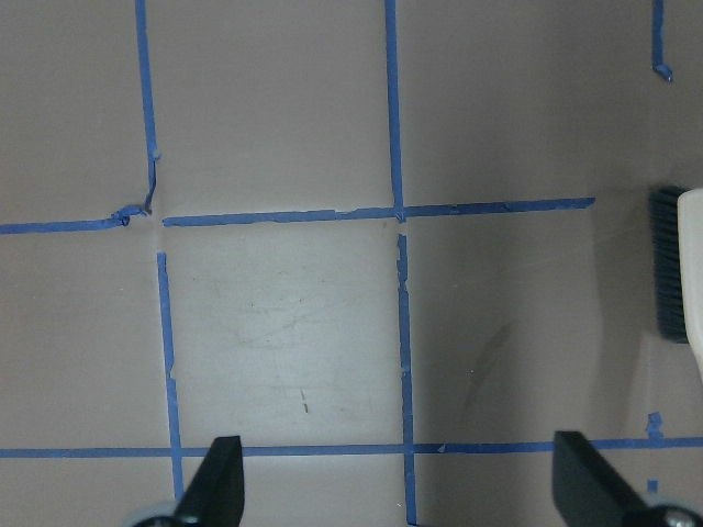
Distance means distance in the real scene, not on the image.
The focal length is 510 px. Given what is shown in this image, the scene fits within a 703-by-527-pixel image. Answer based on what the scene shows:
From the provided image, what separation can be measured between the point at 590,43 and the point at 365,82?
210 mm

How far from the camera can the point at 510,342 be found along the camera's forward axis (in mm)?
499

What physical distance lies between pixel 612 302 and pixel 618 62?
0.225m

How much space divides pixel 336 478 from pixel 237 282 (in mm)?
225

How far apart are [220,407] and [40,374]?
0.634ft

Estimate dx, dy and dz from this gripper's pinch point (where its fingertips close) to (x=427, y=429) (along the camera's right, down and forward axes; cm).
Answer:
(6.0, 11.0, 35.2)

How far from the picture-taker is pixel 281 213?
0.499 meters

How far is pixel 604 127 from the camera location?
47.4cm

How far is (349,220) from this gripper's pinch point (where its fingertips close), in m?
0.351

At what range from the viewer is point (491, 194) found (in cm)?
48.6

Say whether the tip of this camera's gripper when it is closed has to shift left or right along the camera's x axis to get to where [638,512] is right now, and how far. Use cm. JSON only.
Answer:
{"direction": "right", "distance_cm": 4.9}

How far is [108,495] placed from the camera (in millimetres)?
538

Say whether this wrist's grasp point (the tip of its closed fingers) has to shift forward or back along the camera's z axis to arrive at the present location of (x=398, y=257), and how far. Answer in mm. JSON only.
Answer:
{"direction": "forward", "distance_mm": 337}

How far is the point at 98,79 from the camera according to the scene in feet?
1.626

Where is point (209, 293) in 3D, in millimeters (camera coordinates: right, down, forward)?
(-148, 31, 511)

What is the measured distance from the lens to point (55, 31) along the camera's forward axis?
0.493m

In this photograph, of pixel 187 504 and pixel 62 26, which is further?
pixel 62 26

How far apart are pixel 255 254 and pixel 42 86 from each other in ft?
0.877

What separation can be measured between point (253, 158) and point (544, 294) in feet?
1.025

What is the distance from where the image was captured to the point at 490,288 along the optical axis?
1.624 ft

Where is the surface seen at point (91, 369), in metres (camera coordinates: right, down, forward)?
(-0.274, 0.111, 0.525)

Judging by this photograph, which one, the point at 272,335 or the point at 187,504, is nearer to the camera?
the point at 187,504

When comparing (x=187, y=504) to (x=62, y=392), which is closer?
(x=187, y=504)

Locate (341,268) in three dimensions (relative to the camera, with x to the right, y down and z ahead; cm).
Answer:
(-1.5, 0.6, 50.2)

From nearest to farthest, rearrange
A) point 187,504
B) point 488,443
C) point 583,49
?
point 187,504
point 583,49
point 488,443

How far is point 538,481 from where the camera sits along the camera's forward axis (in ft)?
1.677

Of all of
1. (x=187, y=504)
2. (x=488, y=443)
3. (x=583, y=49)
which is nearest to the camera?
(x=187, y=504)
